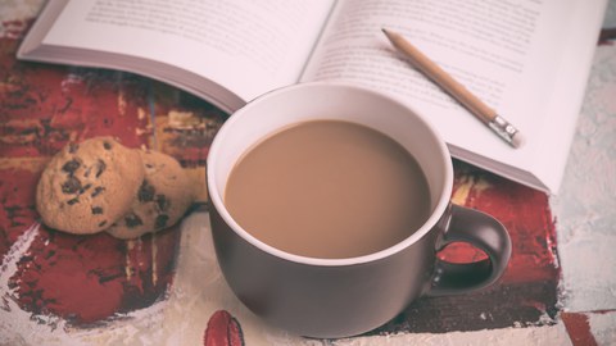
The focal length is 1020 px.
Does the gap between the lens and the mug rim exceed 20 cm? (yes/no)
yes
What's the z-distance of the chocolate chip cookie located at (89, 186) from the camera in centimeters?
~46 cm
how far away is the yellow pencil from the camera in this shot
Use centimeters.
~51 cm
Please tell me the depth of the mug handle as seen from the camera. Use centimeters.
~40 cm
